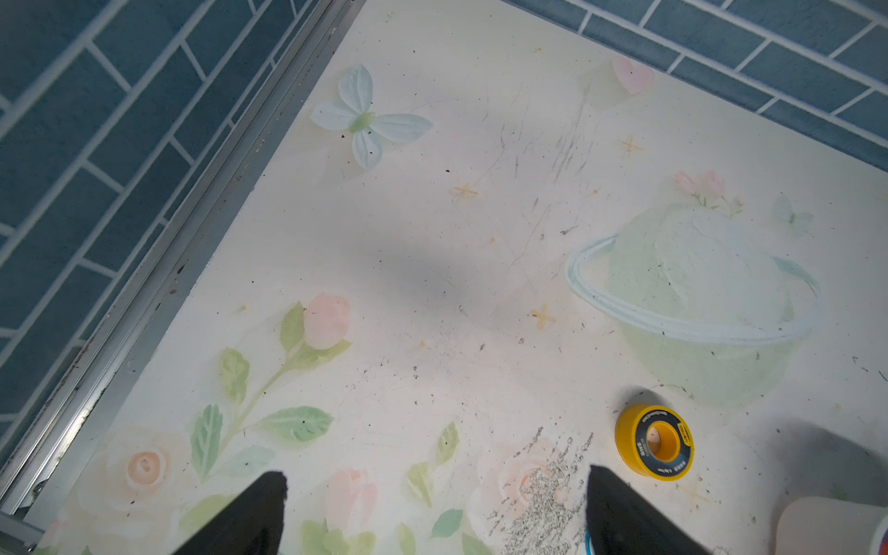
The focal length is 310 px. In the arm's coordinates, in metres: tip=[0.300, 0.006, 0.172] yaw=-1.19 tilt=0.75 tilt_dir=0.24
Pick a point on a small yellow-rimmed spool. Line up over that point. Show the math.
Small yellow-rimmed spool: at (655, 442)
Going straight down, the gripper lands at: (407, 420)
Offset right in the picture ≈ 0.209 m
Offset up in the picture ≈ -0.018 m
Picture right, in the arm's axes = (cos(yaw), sin(yaw)) = (cos(-1.19), sin(-1.19)) = (0.372, -0.928)
Picture up, in the arm's axes = (-sin(yaw), cos(yaw)) = (0.928, 0.372)
Move = offset right × picture right + offset up × picture up = 0.209 × (0.372, -0.928) + (-0.018) × (0.928, 0.372) = (0.061, -0.201) m
Goal = tip + move = (0.300, 0.006) + (0.061, -0.201) = (0.361, -0.195) m
Length of the move = √(0.061² + (-0.201)²) = 0.210 m
Lined up to begin with (within 0.02 m)? 0.210 ≥ 0.02, so no
